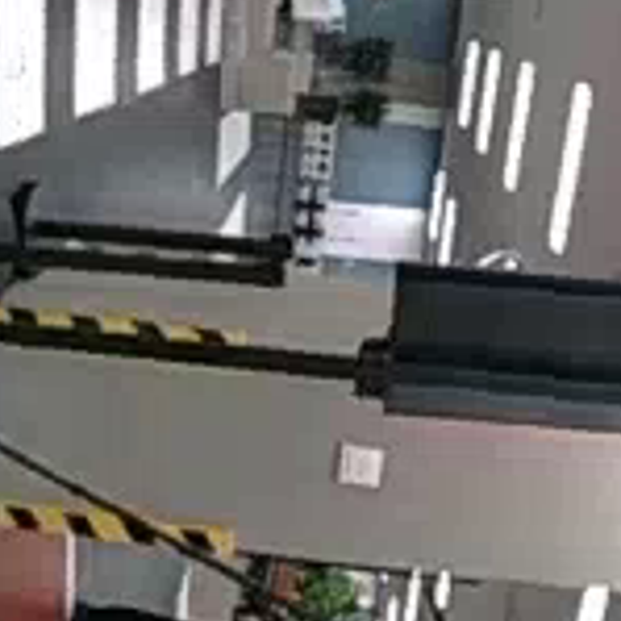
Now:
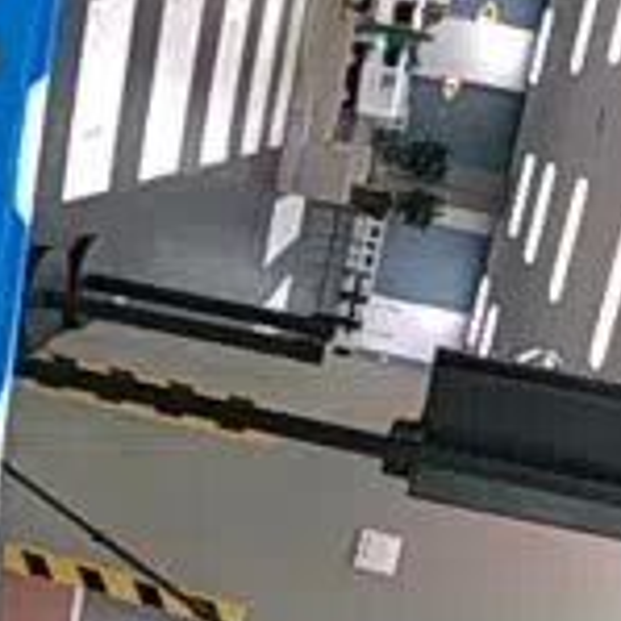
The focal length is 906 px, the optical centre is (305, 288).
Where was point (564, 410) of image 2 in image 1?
[530, 313]
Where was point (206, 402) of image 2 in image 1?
[172, 343]
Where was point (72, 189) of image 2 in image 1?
[6, 135]
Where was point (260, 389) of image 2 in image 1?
[226, 320]
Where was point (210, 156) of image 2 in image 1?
[147, 81]
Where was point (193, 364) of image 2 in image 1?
[156, 301]
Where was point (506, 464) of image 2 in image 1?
[478, 372]
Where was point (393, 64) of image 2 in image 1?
out of view
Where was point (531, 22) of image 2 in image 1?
out of view
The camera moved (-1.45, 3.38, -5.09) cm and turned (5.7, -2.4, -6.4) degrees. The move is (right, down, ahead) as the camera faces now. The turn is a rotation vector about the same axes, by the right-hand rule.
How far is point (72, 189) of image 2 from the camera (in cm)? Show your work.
Same point in image 1: (6, 135)
Lens distortion: small
With the camera's turn undone = (6, 135) rotated by (-5.7, 2.4, 6.4) degrees = (65, 198)
Parallax in y = 198 - 189 = 9 px, too small to triangulate
Depth ≈ 286.9 cm
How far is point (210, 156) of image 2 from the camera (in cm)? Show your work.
Same point in image 1: (147, 81)
Lens distortion: small
With the camera's turn undone = (147, 81) rotated by (-5.7, 2.4, 6.4) degrees = (207, 161)
Parallax in y = 161 - 156 = 5 px, too small to triangulate
Depth ≈ 465.8 cm
